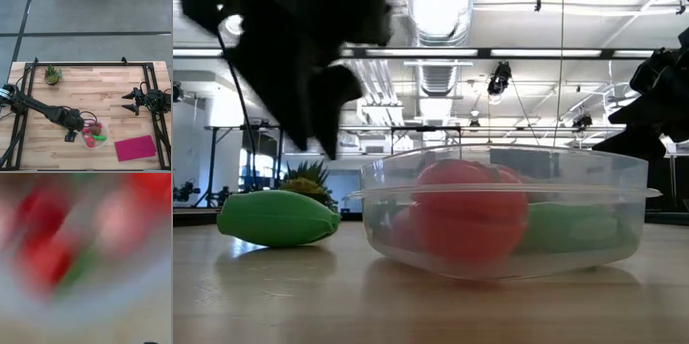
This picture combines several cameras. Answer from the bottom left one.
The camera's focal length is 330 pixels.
Q: Please report the distance between the lens and pixel (163,338). (Unit: centimetres) A rough figure will do.
A: 24
Q: Estimate depth: pixel (163,310). (Unit: centimetres) A rough figure will do.
A: 24
Q: Pixel (141,324) and pixel (112,299): distance? (Unit: centimetres) A rough figure will do.
A: 3
Q: Find the distance between pixel (51,329) and pixel (161,238). (Unit: centimetres) A rough figure will do.
A: 11
Q: how far between pixel (163,338) and pixel (163,310)
(Unit: centimetres) A rough figure will do.
A: 2
Q: Give the depth of pixel (141,324) relative to the camera. (Unit: centimetres) A rough figure will do.
A: 23
